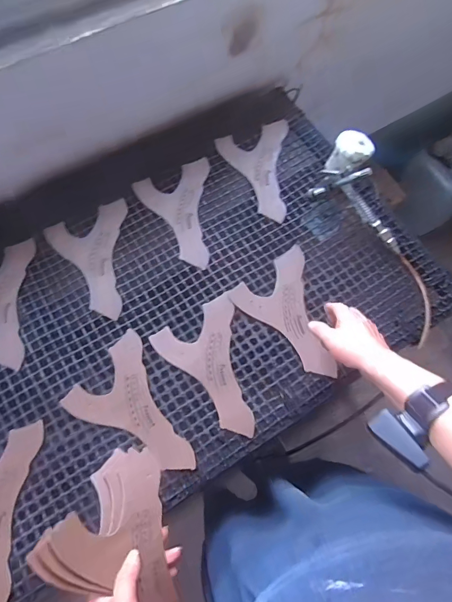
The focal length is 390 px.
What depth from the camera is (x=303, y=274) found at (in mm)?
715

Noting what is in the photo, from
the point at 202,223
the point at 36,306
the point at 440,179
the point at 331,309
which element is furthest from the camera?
the point at 440,179

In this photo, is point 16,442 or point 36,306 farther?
point 36,306

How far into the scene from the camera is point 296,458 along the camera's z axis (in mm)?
1183

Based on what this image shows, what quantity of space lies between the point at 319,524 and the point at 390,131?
138.4cm

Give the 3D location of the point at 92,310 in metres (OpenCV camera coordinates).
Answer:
(-0.234, 0.016, 0.681)

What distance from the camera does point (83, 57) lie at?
721 mm

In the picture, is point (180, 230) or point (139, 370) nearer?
point (139, 370)

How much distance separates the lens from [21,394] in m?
0.629

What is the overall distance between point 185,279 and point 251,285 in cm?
12.0

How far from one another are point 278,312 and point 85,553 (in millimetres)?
443

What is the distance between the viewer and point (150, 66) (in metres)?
0.756

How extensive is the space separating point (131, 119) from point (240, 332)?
0.508 metres

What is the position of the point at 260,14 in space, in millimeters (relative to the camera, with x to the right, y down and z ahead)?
(64, -541, 735)

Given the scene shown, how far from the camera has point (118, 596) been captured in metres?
0.404

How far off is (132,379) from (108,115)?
541mm

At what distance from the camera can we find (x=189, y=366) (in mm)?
651

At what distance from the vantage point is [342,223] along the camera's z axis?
75.2 cm

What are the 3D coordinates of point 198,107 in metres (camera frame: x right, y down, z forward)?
(-0.058, -0.410, 0.825)

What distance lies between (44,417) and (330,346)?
0.451m

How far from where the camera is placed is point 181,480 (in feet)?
1.936

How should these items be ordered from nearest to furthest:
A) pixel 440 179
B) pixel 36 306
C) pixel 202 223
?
1. pixel 36 306
2. pixel 202 223
3. pixel 440 179
